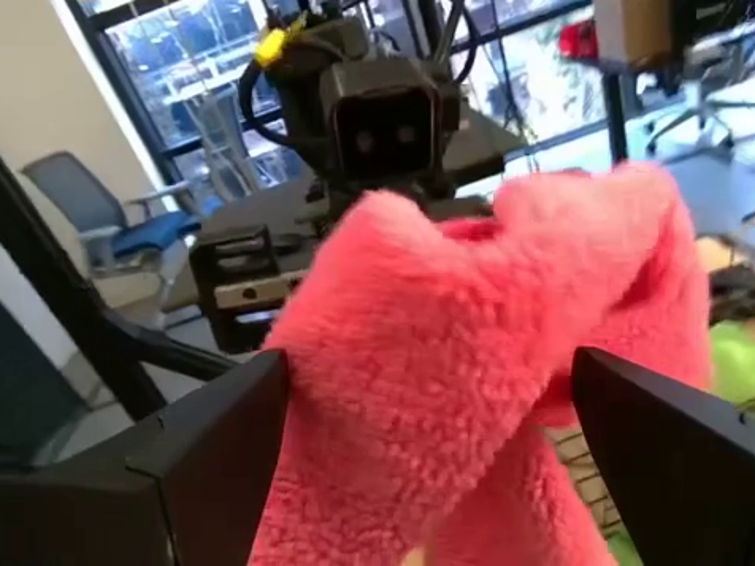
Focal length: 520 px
To point right at the pink towel at column 440, row 314, the image-frame shift for the gripper is up.
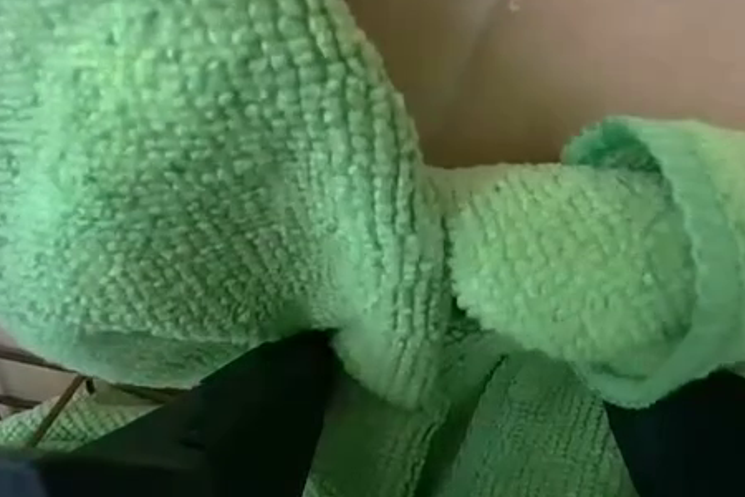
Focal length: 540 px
To point right at the green towel at column 176, row 193, the image-frame shift for the gripper is up.
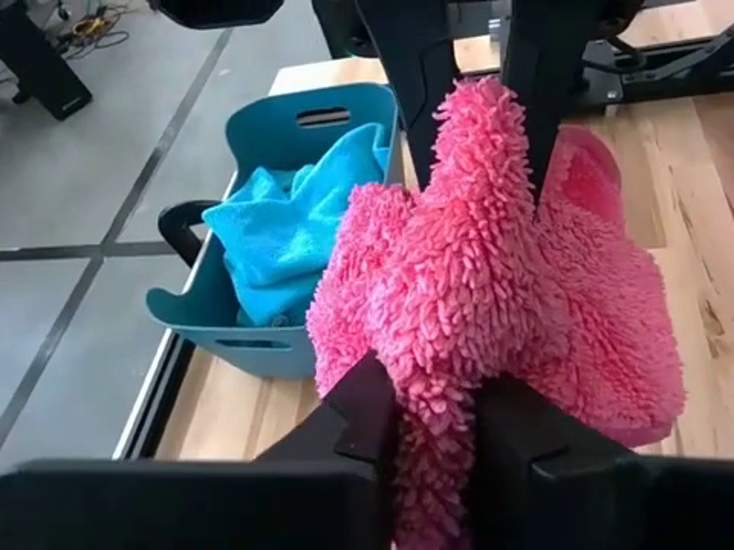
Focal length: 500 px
To point right at the pink towel at column 474, row 287, the image-frame shift for the gripper is up.
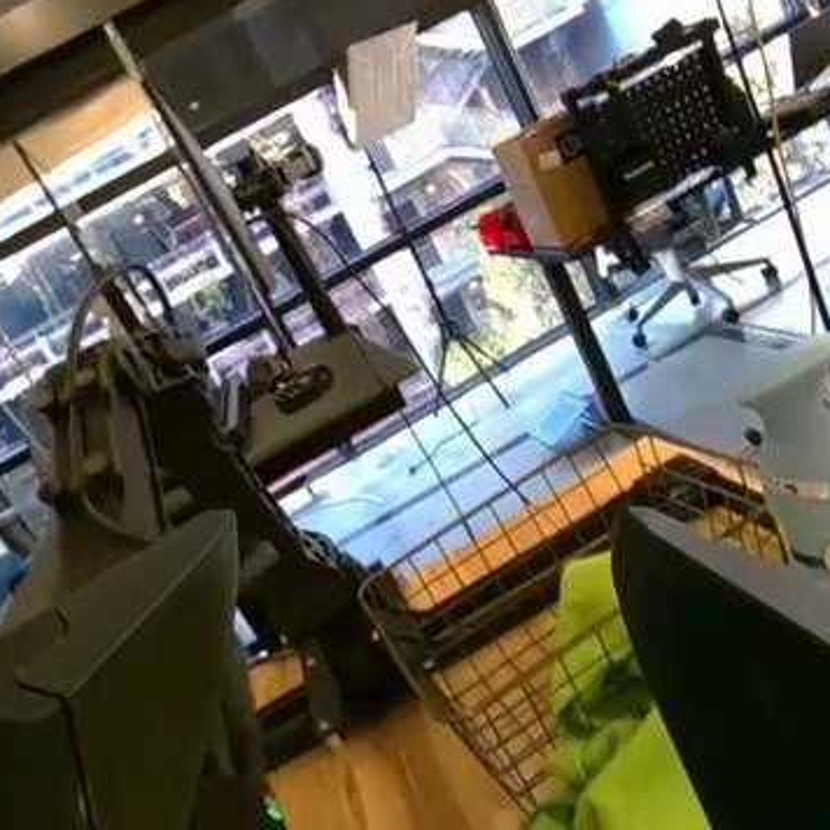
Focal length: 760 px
To point right at the green towel at column 616, row 763, the image-frame shift for the gripper is down.
